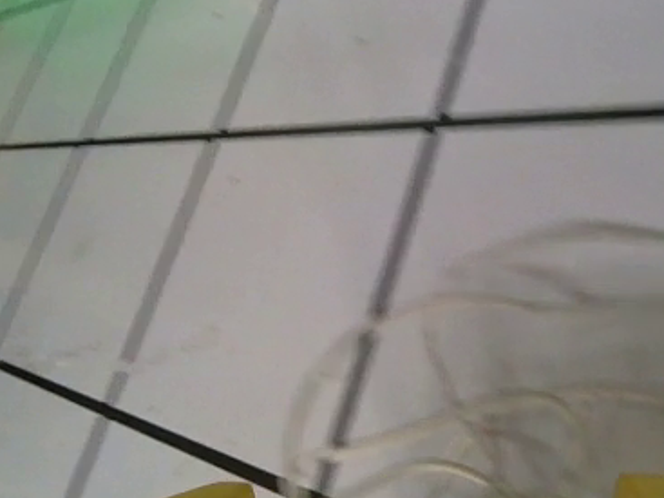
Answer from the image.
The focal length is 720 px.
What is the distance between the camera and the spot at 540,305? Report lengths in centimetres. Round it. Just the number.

15

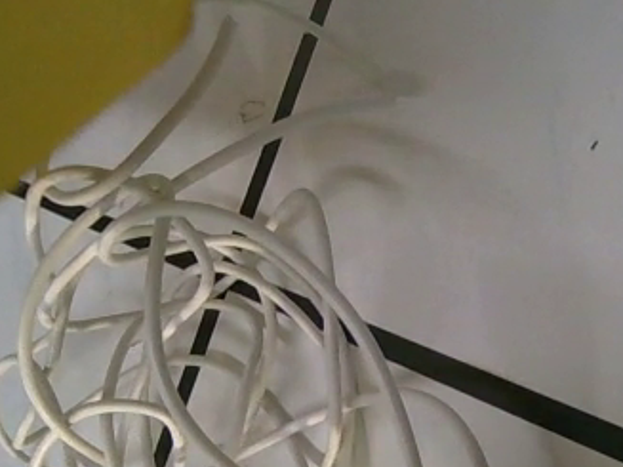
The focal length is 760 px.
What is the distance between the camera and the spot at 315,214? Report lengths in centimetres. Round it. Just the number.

13

